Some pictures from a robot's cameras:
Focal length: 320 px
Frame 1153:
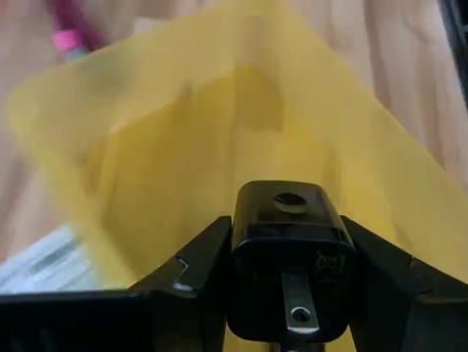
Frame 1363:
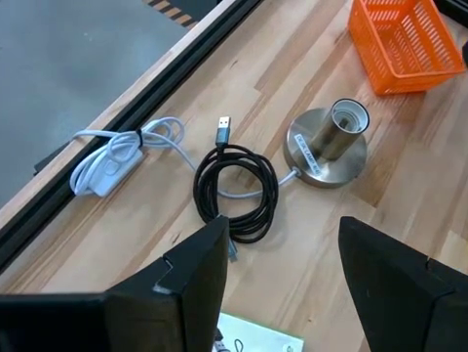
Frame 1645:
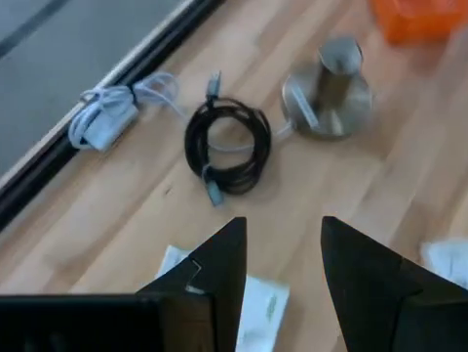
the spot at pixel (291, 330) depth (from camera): 0.276 metres.
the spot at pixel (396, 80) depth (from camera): 0.360 metres.
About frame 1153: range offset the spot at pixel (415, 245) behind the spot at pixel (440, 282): 0.170 metres.
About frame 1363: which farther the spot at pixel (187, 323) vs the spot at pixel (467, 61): The spot at pixel (467, 61).
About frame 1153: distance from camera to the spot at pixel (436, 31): 0.315 metres.
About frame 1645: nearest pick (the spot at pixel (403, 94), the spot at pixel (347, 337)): The spot at pixel (347, 337).
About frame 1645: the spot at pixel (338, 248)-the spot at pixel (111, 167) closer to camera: The spot at pixel (338, 248).
